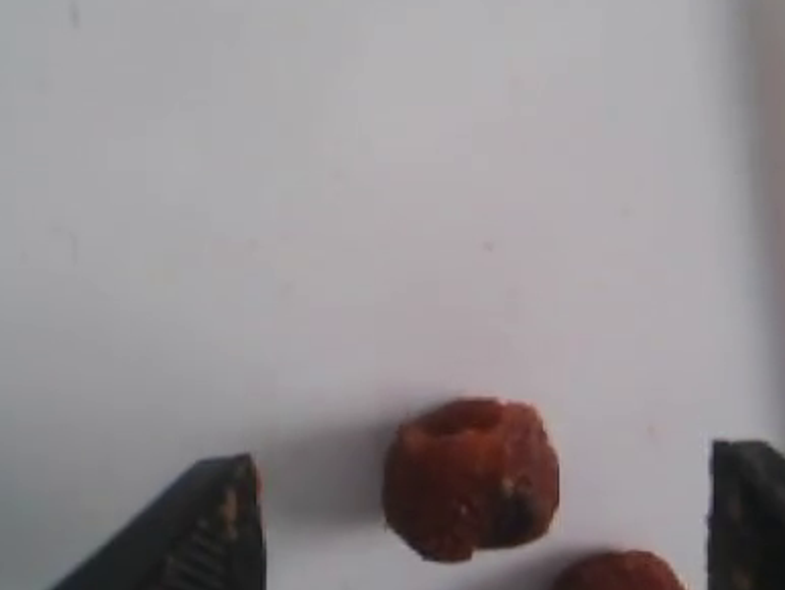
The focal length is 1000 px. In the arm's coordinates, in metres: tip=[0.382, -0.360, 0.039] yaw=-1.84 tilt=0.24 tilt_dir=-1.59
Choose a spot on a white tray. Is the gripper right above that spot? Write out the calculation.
White tray: at (271, 133)
Going straight down, the gripper lands at: (413, 368)
Error right in the picture ≈ -0.021 m
Error up in the picture ≈ 0.039 m
Picture right, in the arm's axes = (cos(yaw), sin(yaw)) = (cos(-1.84), sin(-1.84)) = (-0.266, -0.964)
Picture up, in the arm's axes = (-sin(yaw), cos(yaw)) = (0.964, -0.266)
Move = error right × picture right + error up × picture up = -0.021 × (-0.266, -0.964) + 0.039 × (0.964, -0.266) = (0.043, 0.010) m
Goal = tip + move = (0.382, -0.360) + (0.043, 0.010) = (0.425, -0.350) m
Distance to move = √(0.043² + 0.010²) = 0.044 m
Lined up (within 0.02 m)? 0.044 ≥ 0.02, so no
